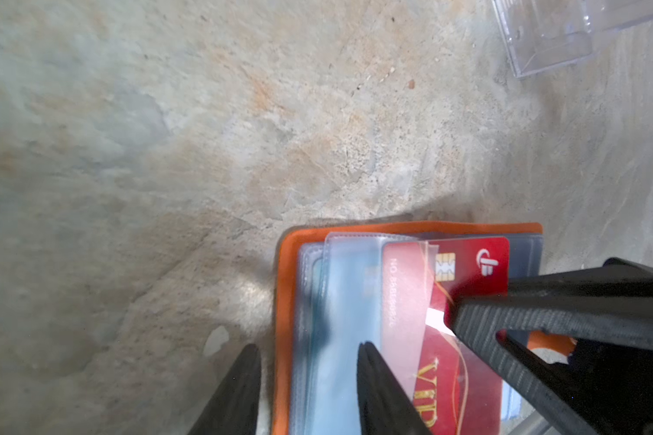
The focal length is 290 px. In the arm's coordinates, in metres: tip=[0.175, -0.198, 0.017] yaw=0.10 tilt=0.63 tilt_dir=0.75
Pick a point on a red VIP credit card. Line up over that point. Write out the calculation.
Red VIP credit card: at (457, 397)
Where the gripper would land: (292, 345)
Error right in the picture ~ 0.073 m
Error up in the picture ~ -0.036 m
Picture right, in the arm's axes = (cos(yaw), sin(yaw)) = (cos(0.10), sin(0.10)) = (0.995, 0.100)
Picture up, in the arm's axes = (-sin(yaw), cos(yaw)) = (-0.100, 0.995)
Move = error right * picture right + error up * picture up = 0.073 * (0.995, 0.100) + (-0.036) * (-0.100, 0.995) = (0.076, -0.029) m
New position = tip + move = (0.175, -0.198) + (0.076, -0.029) = (0.251, -0.227) m
Length of the move = sqrt(0.076**2 + (-0.029)**2) = 0.081 m
Already lined up (within 0.02 m)? 0.081 >= 0.02, so no
